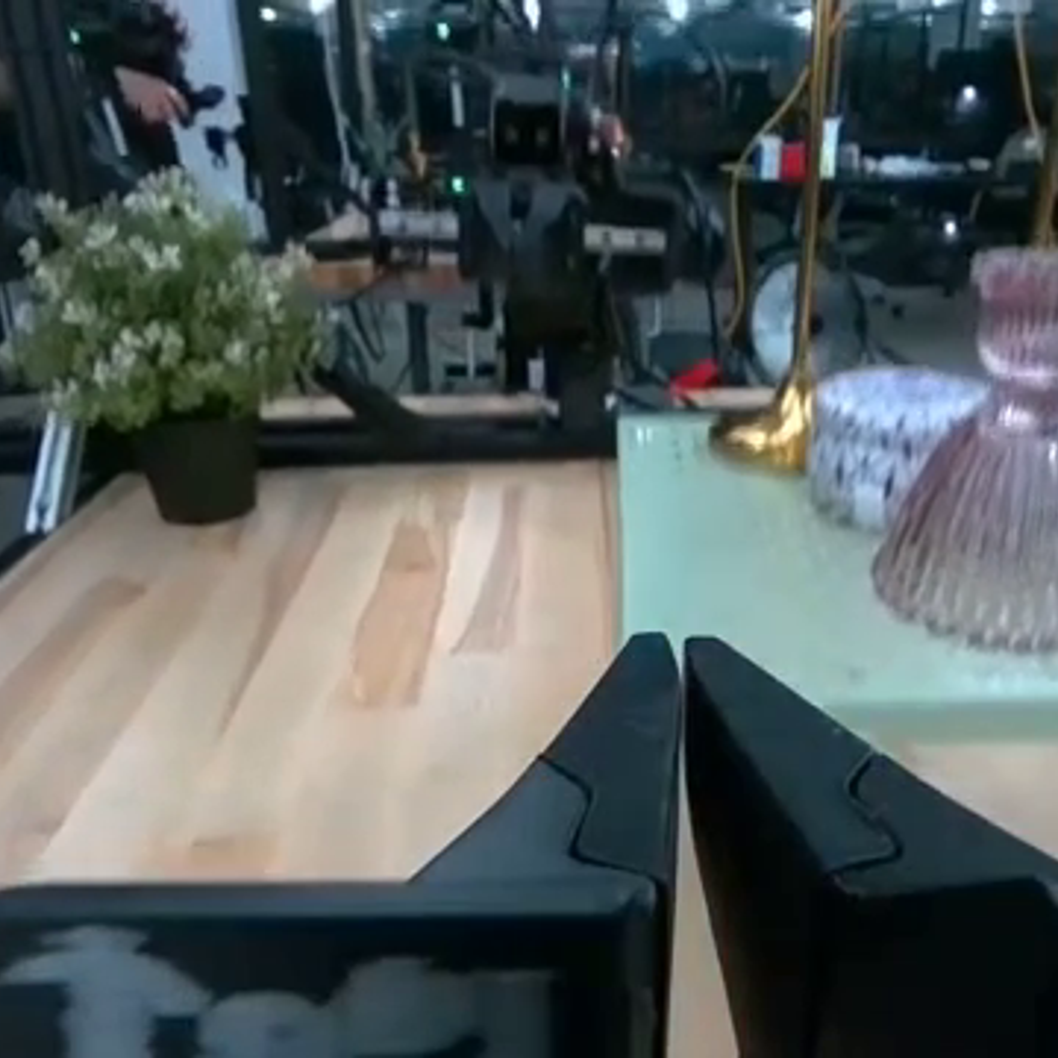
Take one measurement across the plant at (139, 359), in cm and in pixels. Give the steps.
Physical size ~ 15.0 cm
Opposite edges: (77, 428), (247, 241)
Size in the image = sqrt((247 - 77)**2 + (428 - 241)**2) = 253 px
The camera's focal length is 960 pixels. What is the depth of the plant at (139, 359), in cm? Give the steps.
Depth = focal length * physical size / size in the image = 960 * 15.0 / 253 = 56.9 cm
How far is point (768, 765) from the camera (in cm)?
7.4
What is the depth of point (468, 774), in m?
0.41
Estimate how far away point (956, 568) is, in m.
0.25
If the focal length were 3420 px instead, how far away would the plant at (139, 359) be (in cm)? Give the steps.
Depth = focal length * physical size / size in the image = 3420 * 15.0 / 253 = 202.8 cm
